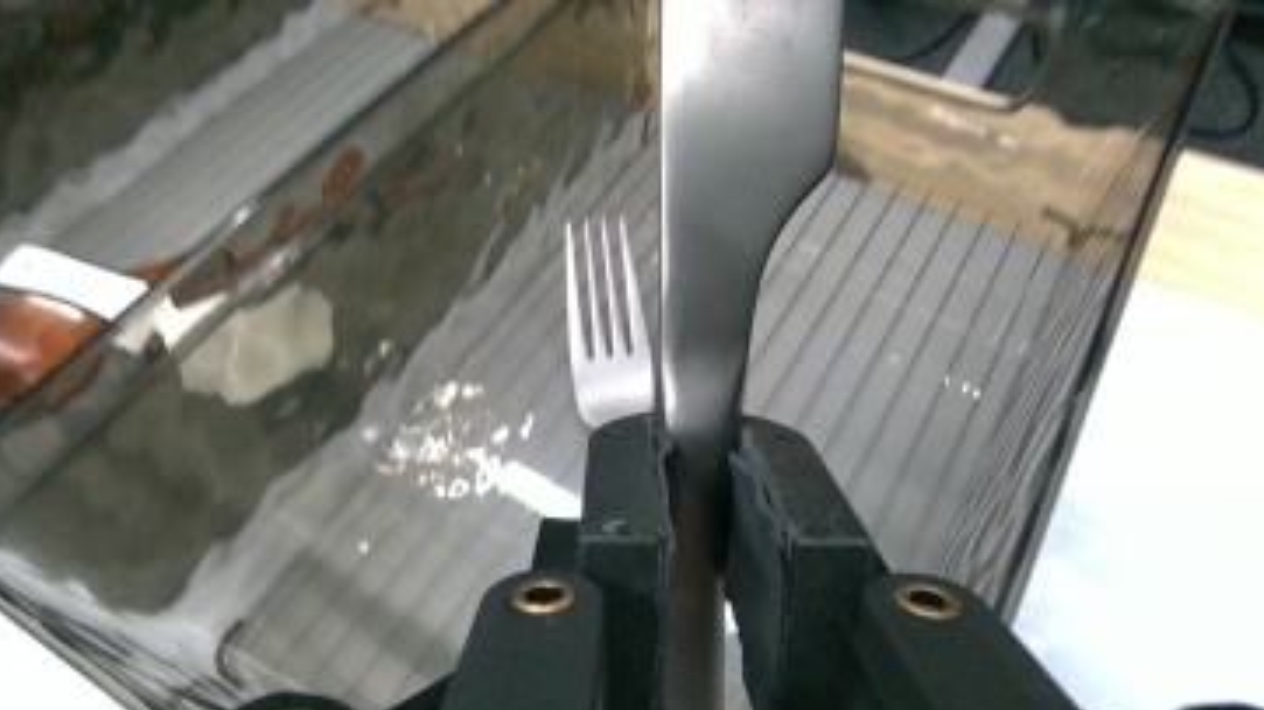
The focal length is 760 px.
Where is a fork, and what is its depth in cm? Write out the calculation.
Position in the image: (600, 334)
Edge pixels: (567, 325), (640, 319)
Span in pixels = √((640 − 567)² + (325 − 319)²) = 73 px
Real span ≈ 2.3 cm
Distance = focal length × real span ÷ span in pixels = 760 × 2.3 ÷ 73 = 23.9 cm
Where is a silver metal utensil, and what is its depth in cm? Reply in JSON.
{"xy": [740, 176], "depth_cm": 8.9}
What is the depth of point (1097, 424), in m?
0.21
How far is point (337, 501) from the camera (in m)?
0.21
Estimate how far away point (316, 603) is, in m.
0.20
